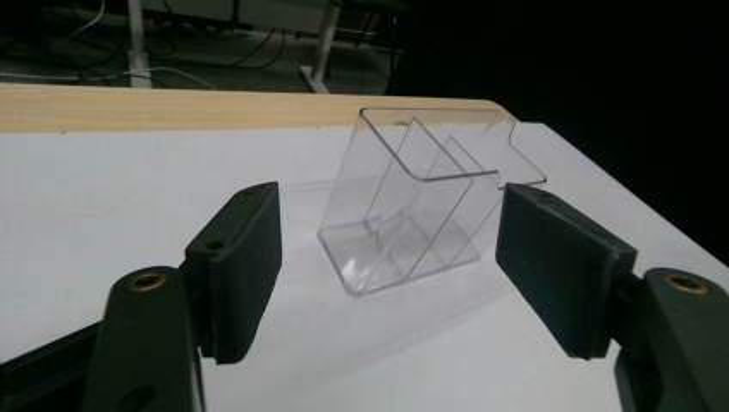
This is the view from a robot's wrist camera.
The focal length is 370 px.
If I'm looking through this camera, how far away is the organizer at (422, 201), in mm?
191 mm.
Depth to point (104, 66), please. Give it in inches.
55.8 in.
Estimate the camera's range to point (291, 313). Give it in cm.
21.7 cm.
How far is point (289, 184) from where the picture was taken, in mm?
296 mm.
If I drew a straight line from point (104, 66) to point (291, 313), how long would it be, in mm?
1647 mm.
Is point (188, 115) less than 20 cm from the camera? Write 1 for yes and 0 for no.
0
